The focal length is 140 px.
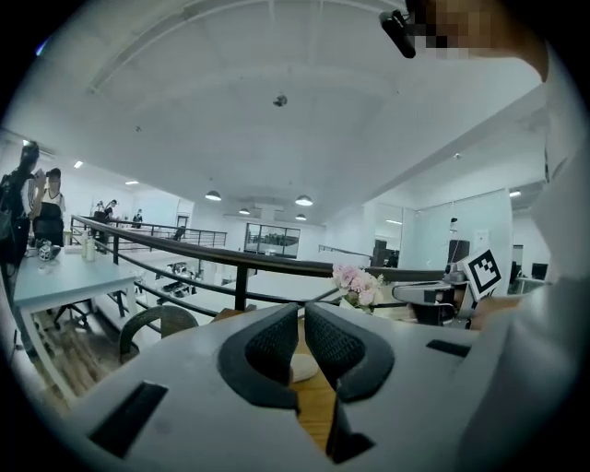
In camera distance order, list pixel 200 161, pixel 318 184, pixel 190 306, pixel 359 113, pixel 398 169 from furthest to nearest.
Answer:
pixel 318 184
pixel 200 161
pixel 359 113
pixel 398 169
pixel 190 306

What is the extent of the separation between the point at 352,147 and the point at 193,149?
415.5cm

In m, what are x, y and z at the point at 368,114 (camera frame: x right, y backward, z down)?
(1.275, -1.873, -2.154)

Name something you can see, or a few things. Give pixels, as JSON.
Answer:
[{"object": "case", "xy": [303, 367]}]

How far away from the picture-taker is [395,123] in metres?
1.48

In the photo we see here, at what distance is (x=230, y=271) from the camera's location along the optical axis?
6.70 metres

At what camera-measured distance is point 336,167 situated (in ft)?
12.19

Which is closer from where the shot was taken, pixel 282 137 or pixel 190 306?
pixel 190 306

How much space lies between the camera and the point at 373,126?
209.9 centimetres

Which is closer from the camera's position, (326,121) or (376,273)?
(376,273)

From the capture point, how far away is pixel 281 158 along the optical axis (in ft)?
11.75

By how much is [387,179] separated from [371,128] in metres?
1.33

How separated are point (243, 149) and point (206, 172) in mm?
1854

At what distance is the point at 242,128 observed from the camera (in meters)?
2.53

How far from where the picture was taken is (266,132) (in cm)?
267.8

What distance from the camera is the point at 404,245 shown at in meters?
3.12

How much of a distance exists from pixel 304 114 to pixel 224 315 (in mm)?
3143

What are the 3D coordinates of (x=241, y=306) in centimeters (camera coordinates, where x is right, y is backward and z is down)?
(-32.2, -72.0, 41.4)
